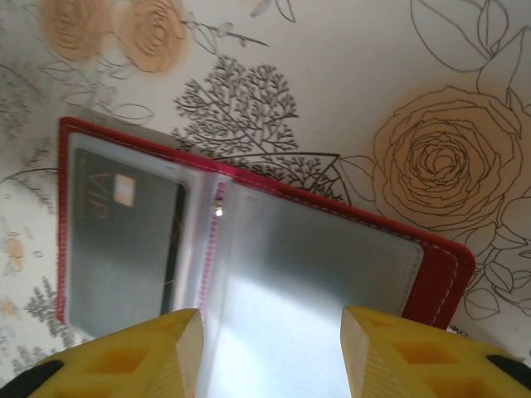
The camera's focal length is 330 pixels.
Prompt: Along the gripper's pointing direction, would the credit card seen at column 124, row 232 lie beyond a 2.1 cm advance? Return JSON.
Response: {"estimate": true}

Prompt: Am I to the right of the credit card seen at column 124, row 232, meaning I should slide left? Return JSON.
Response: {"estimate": true}

